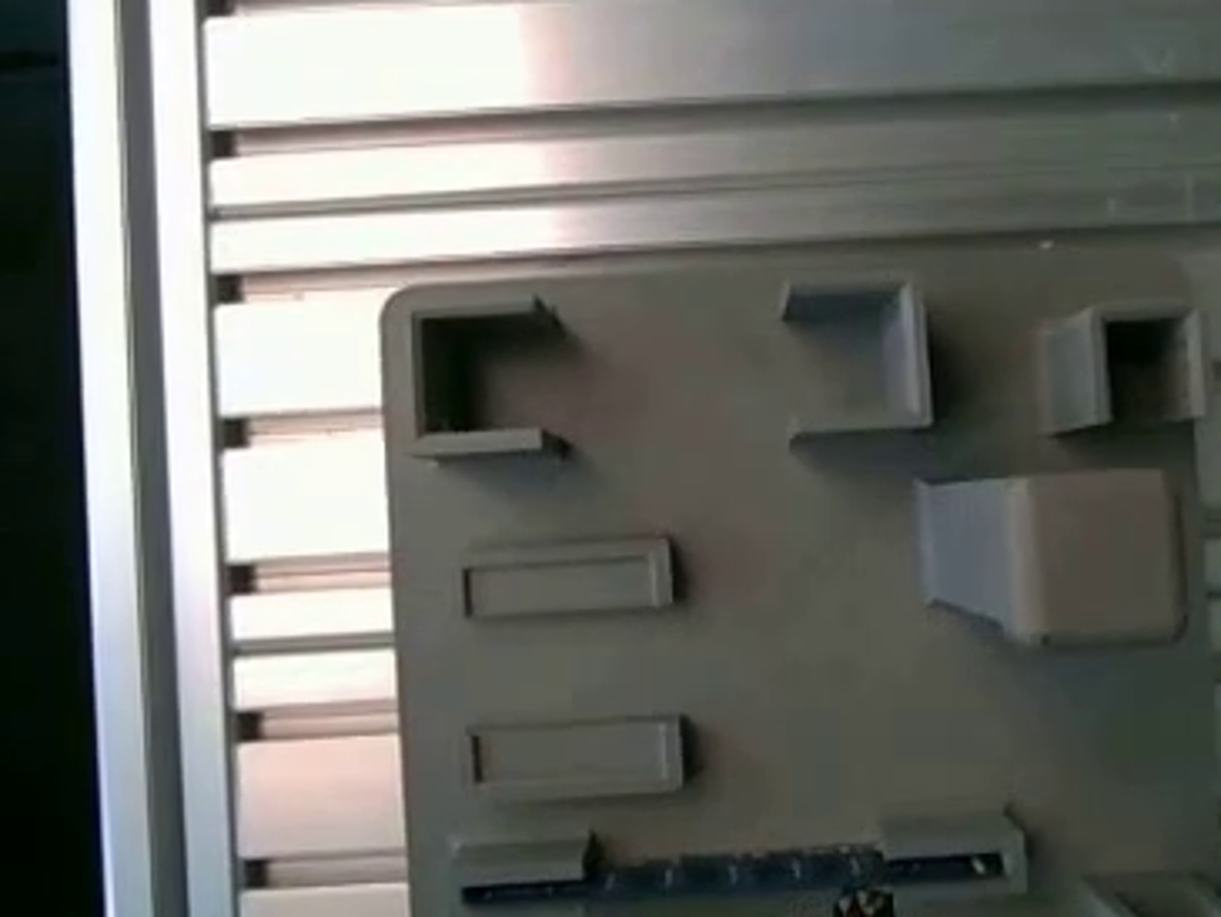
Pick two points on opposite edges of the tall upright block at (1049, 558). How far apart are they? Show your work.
Real span: about 2.8 cm
Edge pixels: (1046, 474), (1053, 645)
Span in the image = sqrt((1053 - 1046)^2 + (645 - 474)^2) = 171 px
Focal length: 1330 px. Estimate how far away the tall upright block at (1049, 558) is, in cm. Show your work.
Depth = focal length * real span / span in the image = 1330 * 2.8 / 171 = 21.8 cm
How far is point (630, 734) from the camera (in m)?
0.344
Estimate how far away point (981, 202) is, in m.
0.365
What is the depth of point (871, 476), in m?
0.356
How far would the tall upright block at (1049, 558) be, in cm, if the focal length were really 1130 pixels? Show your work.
Depth = focal length * real span / span in the image = 1130 * 2.8 / 171 = 18.5 cm
